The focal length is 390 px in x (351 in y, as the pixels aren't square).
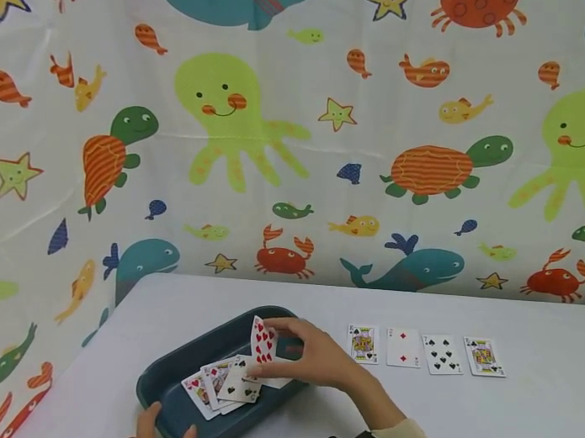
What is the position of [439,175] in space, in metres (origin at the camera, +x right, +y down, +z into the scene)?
(0.269, -0.091, 0.694)

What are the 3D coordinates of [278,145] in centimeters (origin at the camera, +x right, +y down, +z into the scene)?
(-2.3, -14.8, 73.8)

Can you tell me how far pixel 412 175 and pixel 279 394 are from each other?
0.463 metres

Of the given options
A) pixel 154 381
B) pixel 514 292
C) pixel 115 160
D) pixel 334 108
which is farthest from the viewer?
pixel 514 292

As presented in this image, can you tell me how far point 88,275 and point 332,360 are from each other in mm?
432

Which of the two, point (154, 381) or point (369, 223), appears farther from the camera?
point (369, 223)

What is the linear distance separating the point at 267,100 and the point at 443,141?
311mm

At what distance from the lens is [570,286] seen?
766 millimetres

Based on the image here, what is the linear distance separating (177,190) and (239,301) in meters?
0.265

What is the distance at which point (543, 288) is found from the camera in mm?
788

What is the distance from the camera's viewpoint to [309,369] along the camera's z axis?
47.6 cm

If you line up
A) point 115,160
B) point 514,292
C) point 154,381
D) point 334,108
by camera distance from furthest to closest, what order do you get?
1. point 514,292
2. point 115,160
3. point 334,108
4. point 154,381

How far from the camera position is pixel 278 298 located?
0.808 meters

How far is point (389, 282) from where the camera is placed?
0.860m

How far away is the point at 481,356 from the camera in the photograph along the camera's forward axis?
0.622 meters

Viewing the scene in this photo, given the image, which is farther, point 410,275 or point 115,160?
point 410,275

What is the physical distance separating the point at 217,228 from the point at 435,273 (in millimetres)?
479

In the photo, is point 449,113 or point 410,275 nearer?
point 449,113

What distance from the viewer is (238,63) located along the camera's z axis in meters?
0.673

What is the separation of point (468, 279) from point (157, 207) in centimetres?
66.9

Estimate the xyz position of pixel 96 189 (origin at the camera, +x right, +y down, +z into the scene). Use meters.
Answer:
(-0.310, -0.052, 0.711)

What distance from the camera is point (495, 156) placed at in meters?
0.645

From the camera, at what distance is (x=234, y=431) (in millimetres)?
553
